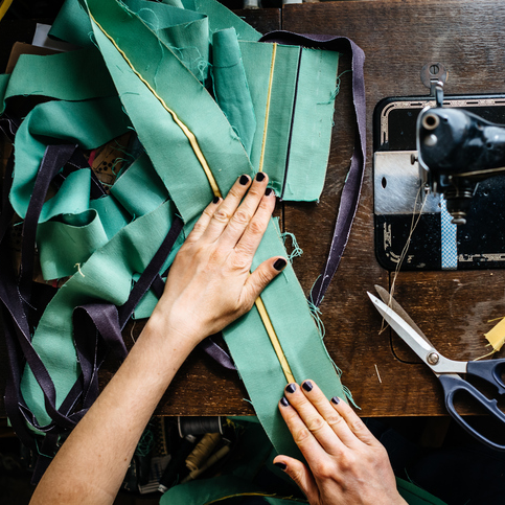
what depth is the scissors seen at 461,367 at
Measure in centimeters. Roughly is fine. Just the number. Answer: 61
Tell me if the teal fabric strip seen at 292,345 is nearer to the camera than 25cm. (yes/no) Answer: no
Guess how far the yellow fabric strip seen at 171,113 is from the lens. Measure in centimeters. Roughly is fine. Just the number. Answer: 61
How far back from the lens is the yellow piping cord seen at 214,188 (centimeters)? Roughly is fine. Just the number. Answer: 61
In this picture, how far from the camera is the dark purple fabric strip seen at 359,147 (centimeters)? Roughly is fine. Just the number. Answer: 64
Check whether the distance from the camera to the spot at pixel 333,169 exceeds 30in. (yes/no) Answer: no
